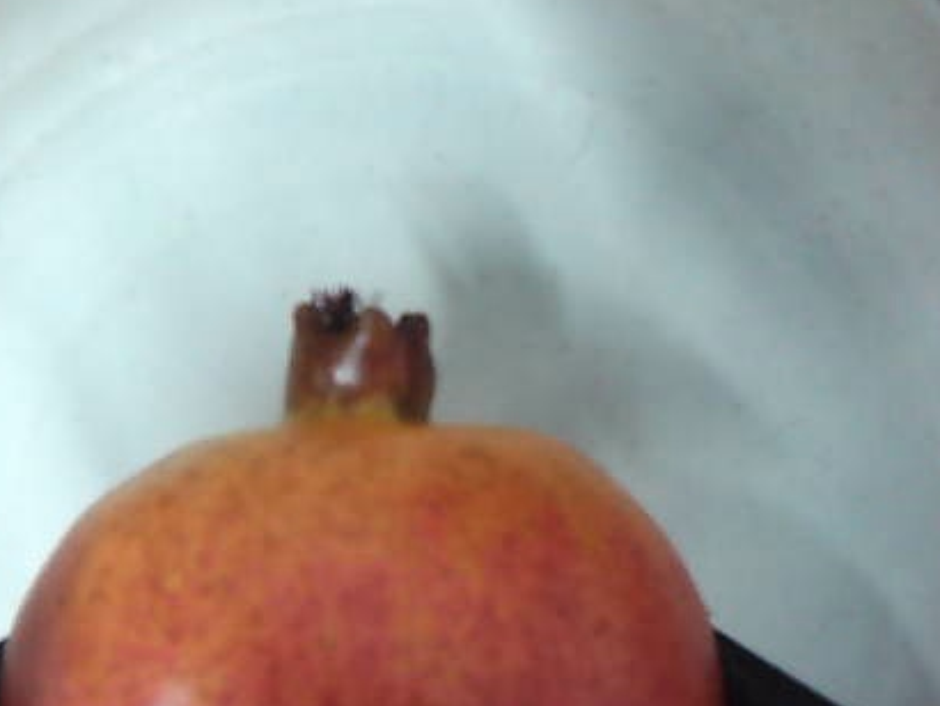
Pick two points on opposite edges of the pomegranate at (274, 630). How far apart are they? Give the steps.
Physical size: about 6.8 cm
Endpoints: (14, 630), (711, 630)
Apparent size = 711 - 14 = 697 px
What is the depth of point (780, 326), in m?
0.150
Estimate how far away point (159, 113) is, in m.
0.156
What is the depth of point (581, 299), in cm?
15.3
